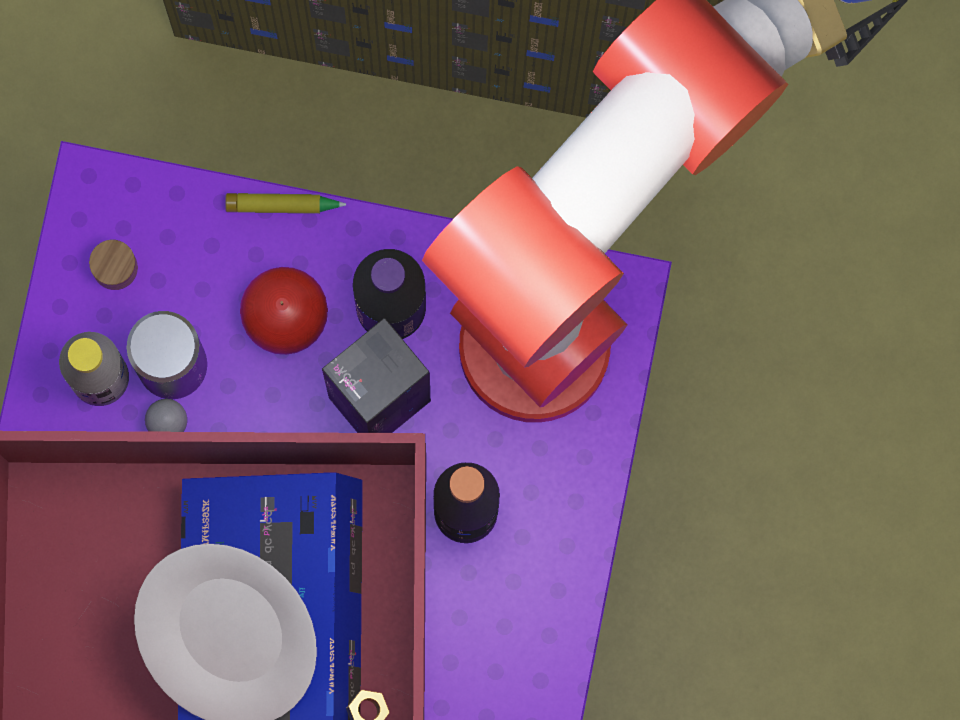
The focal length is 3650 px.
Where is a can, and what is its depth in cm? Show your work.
Position in the image: (167, 354)
Edge pixels: (135, 370), (199, 339)
Span in the image = √((199 − 135)² + (370 − 339)²) = 71 px
Real span ≈ 6.4 cm
Depth = focal length × real span / span in the image = 3650 × 6.4 / 71 = 329.0 cm
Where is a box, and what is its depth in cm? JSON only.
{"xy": [377, 381], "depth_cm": 324.0}
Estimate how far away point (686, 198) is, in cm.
425.1
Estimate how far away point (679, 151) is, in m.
2.923
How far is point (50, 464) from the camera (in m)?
3.421
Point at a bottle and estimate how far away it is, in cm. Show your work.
Position in the image: (466, 502)
Edge pixels: (433, 502), (498, 502)
Span in the image = 498 − 433 = 65 px
Real span ≈ 5.8 cm
Depth = focal length × real span / span in the image = 3650 × 5.8 / 65 = 325.7 cm
